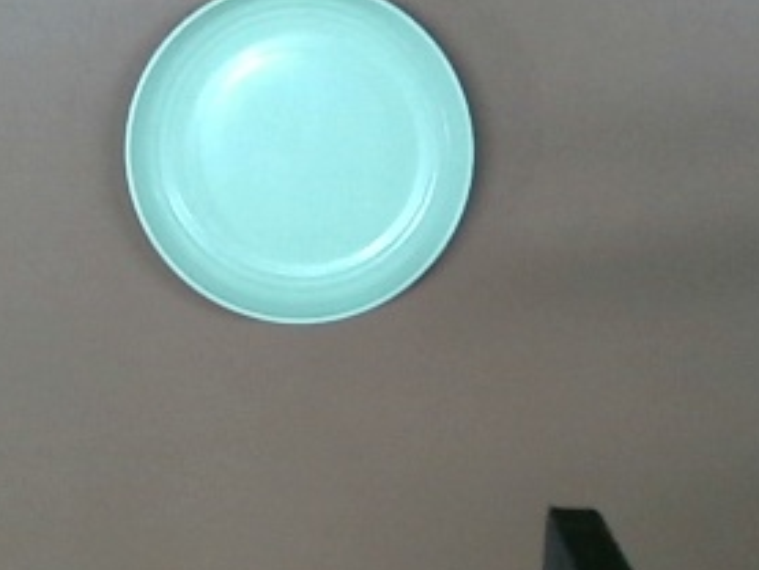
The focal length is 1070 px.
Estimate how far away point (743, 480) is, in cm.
65.3
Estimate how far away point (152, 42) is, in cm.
62.7
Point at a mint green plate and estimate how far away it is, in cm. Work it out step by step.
Pixel: (302, 146)
Opposite edges: (127, 150), (472, 150)
Size in pixels = 472 - 127 = 345 px
Real size ≈ 19.8 cm
Distance from the camera = focal length × real size / size in pixels = 1070 × 19.8 / 345 = 61.4 cm
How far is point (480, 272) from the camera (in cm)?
64.0
